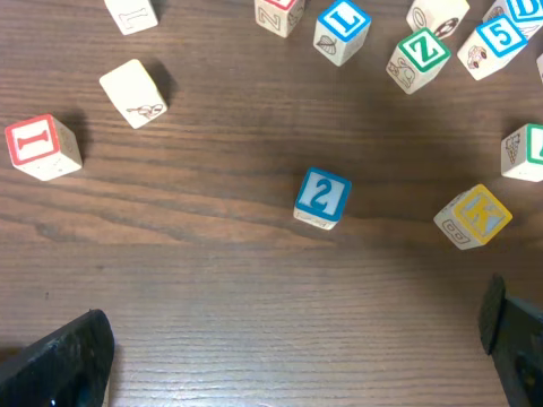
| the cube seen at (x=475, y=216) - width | 4.0 centimetres |
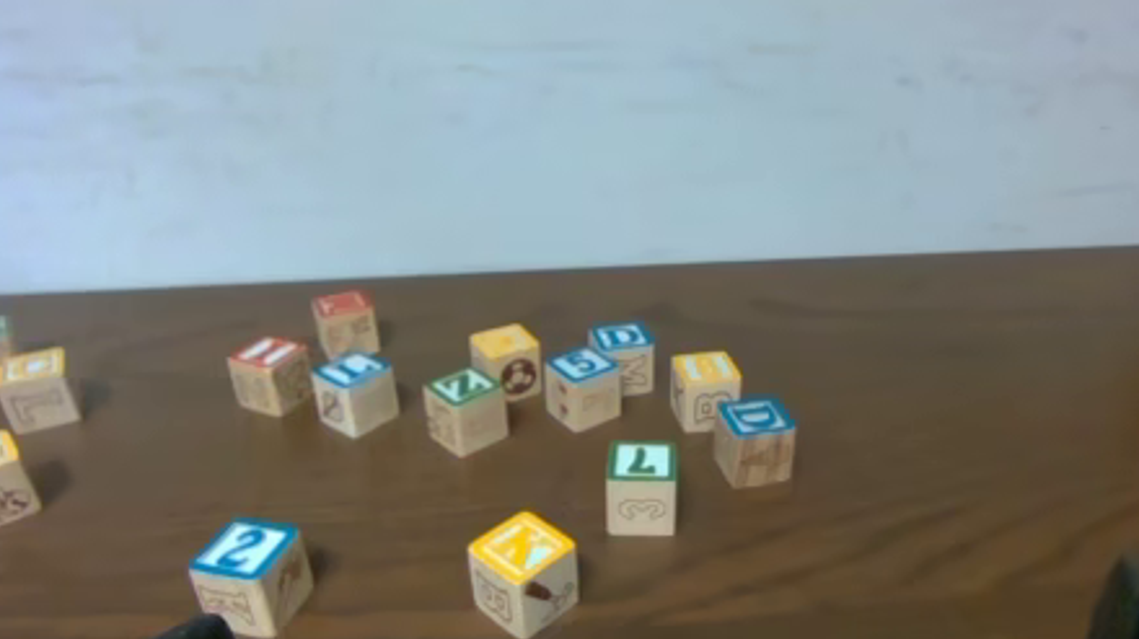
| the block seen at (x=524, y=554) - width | 4.5 centimetres |
